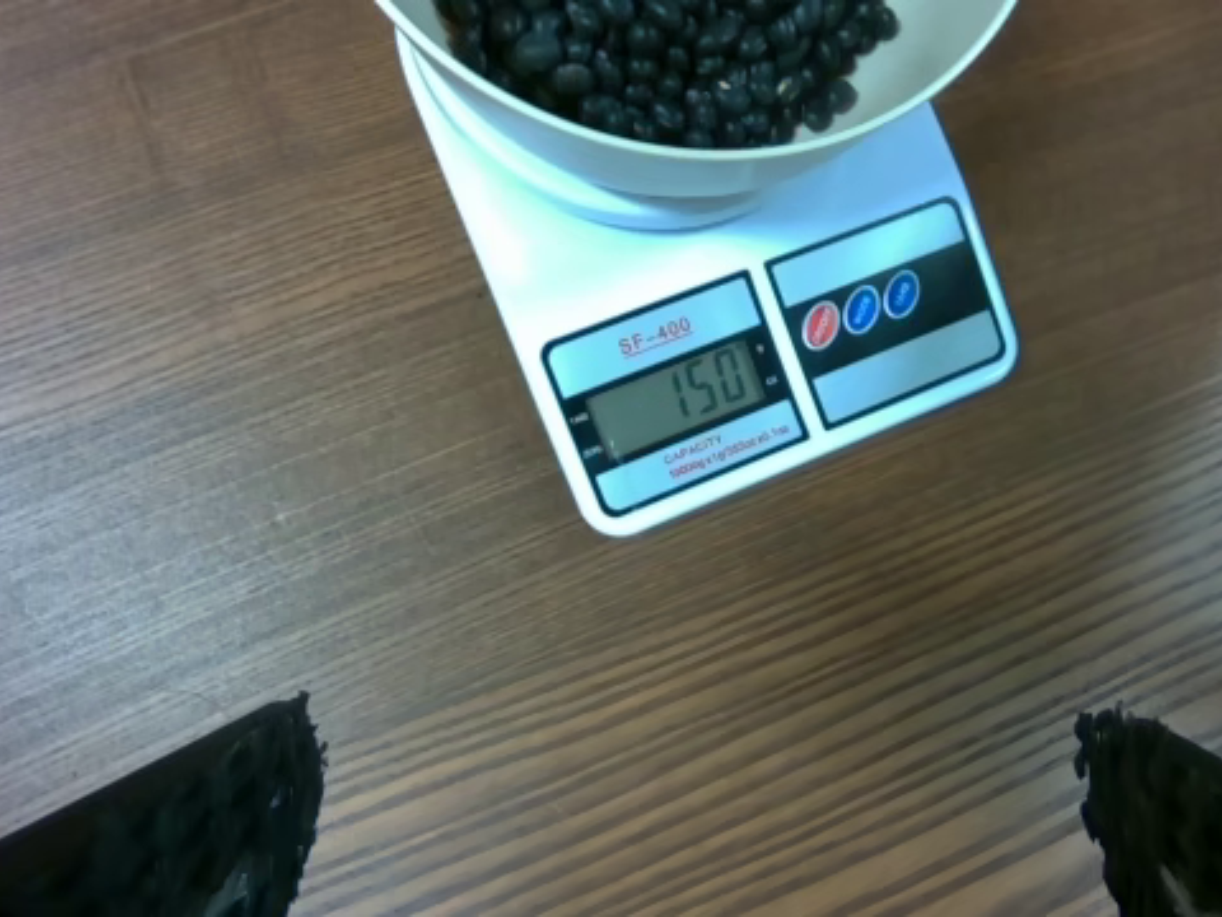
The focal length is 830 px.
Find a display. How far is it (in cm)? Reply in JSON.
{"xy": [696, 390], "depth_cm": 25.1}
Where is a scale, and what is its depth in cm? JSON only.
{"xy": [739, 329], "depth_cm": 25.3}
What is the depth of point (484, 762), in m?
0.25
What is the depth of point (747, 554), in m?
0.27
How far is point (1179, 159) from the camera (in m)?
0.30
